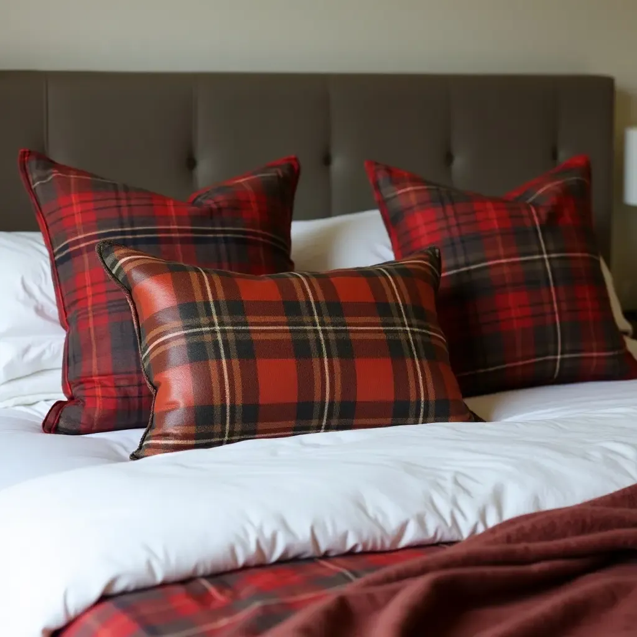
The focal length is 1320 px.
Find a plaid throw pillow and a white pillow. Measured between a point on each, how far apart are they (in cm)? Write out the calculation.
Plaid throw pillow: at (286, 348), depth: about 190.7 cm
White pillow: at (340, 242), depth: about 239.2 cm
Difference in the image plane: about 20.1 cm
Depth difference = 239.2 - 190.7 = 48.5 cm
Total distance = sqrt(difference in the image plane^2 + depth difference^2) = sqrt(20.1^2 + 48.5^2) = 52.5 cm
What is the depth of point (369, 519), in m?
1.570
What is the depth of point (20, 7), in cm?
253.0
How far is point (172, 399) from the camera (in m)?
1.859
